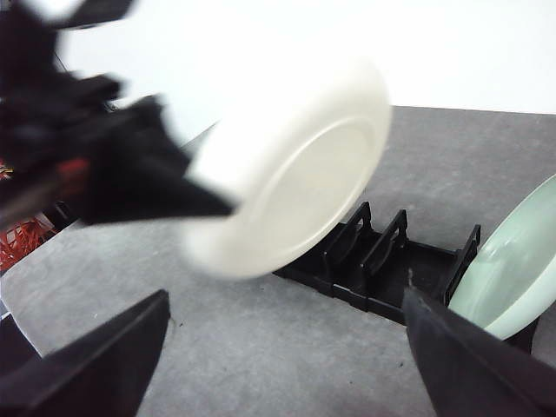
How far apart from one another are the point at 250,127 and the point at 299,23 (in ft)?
2.410

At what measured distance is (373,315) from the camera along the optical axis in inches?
18.51

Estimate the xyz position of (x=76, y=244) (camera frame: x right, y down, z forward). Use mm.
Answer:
(-426, 76, 803)

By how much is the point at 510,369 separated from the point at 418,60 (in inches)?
30.72

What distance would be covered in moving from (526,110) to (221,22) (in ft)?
2.431

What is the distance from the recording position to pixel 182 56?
1.225m

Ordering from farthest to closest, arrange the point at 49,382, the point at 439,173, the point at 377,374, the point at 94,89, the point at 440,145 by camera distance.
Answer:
the point at 440,145 → the point at 439,173 → the point at 377,374 → the point at 94,89 → the point at 49,382

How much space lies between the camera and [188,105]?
1.380 meters

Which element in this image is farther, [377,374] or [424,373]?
[377,374]

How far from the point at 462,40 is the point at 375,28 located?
16.8cm

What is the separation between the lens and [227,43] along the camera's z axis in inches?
41.79

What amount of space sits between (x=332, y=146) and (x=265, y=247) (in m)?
0.093

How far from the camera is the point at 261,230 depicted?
289 mm

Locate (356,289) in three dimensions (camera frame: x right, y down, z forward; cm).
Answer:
(8.6, 10.0, 47.8)

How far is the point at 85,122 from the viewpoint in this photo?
0.715ft

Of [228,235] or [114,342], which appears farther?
[228,235]

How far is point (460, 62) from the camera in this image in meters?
0.711

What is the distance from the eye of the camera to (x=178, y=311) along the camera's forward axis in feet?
1.871

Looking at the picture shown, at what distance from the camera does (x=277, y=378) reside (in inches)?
17.45

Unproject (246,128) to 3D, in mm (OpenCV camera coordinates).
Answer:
(-24, -48, 239)

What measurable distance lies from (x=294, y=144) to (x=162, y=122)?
0.087m

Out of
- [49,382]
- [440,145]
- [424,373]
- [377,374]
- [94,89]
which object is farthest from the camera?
[440,145]

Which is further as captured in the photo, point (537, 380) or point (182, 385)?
point (182, 385)
